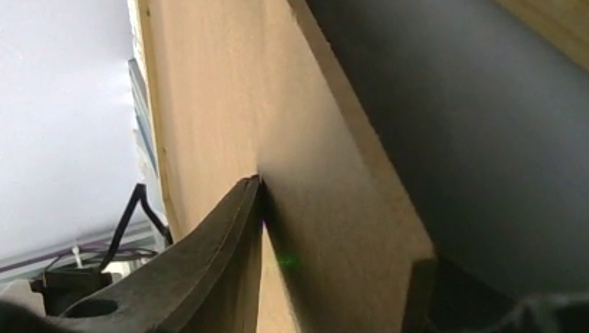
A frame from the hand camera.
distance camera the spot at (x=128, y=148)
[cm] That's 81.6 centimetres.
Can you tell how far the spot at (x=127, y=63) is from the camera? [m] Depth: 0.728 metres.
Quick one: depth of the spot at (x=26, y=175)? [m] About 0.780 metres from the camera.
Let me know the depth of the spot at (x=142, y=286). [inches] It's 3.3 inches away.
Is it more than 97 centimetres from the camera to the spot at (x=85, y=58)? no
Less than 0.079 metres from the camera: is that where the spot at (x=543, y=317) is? yes
